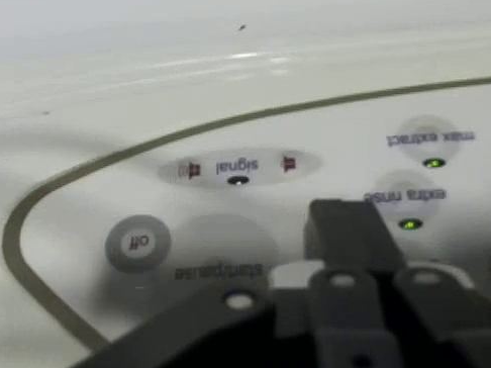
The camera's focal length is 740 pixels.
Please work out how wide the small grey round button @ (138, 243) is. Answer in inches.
A gripper closing on the small grey round button @ (138, 243) needs an opening of about 0.7 in.
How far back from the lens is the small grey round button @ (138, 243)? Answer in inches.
From where the picture was taken, the small grey round button @ (138, 243) is about 8.2 in away.
